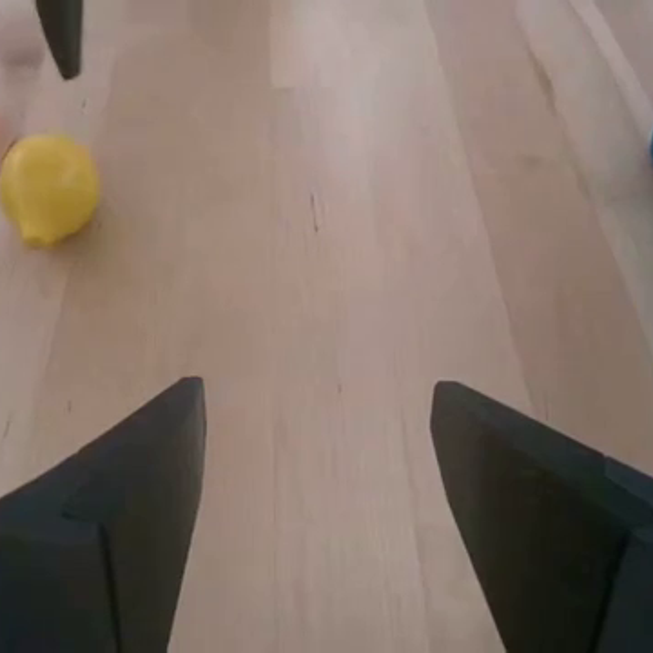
If each half of the frame held a separate inventory, which half's inventory, right or left, would be missing the yellow lemon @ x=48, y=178?

right

Suppose the picture is shown in a mirror. Does the yellow lemon then appear on the left?

no

